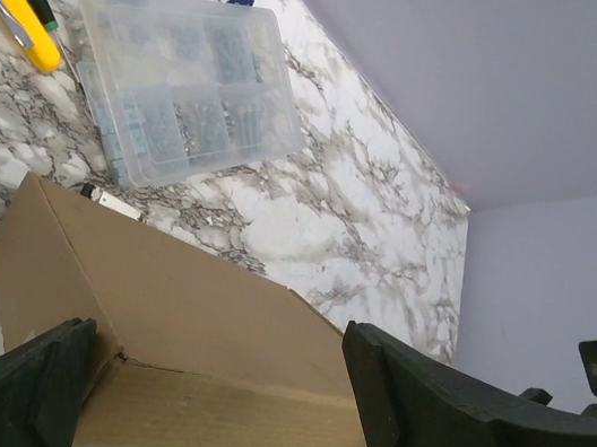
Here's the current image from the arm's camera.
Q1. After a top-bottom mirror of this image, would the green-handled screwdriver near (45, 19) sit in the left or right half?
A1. left

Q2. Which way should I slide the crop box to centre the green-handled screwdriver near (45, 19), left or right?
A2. left

